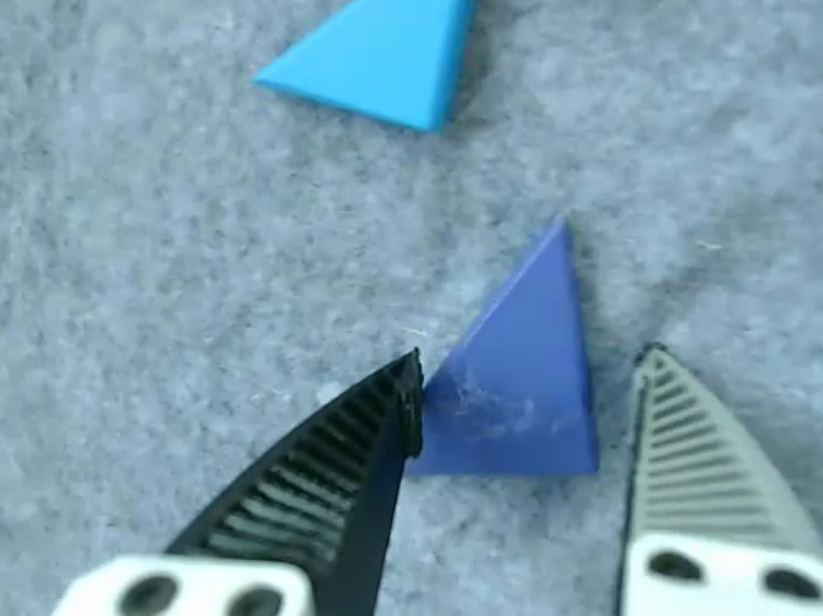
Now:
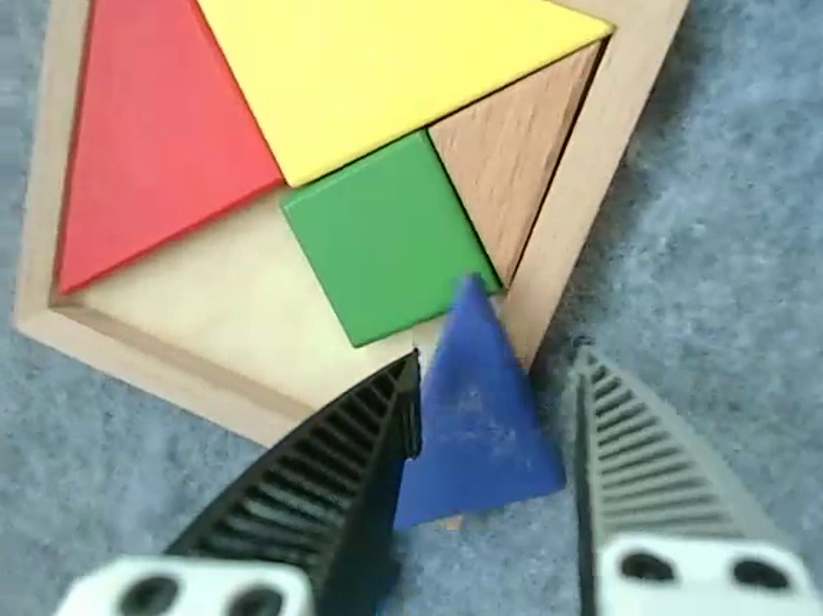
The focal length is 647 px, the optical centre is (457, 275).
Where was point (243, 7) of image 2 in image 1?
out of view
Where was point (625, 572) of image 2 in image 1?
on the gripper
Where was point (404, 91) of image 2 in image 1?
out of view
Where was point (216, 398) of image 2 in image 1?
out of view
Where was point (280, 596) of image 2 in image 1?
on the gripper
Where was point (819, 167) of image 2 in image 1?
out of view
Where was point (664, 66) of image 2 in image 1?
out of view
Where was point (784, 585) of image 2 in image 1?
on the gripper
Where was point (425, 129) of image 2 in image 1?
out of view
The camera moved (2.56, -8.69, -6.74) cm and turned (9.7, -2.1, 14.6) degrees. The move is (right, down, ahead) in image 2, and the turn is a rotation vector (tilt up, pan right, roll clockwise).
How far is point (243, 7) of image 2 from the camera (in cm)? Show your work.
In image 1: out of view, so can't triangulate
Depth ≈ 12.6 cm
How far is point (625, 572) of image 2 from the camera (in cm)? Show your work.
In image 1: it moves with the camera, so can't triangulate
Depth ≈ 7.5 cm
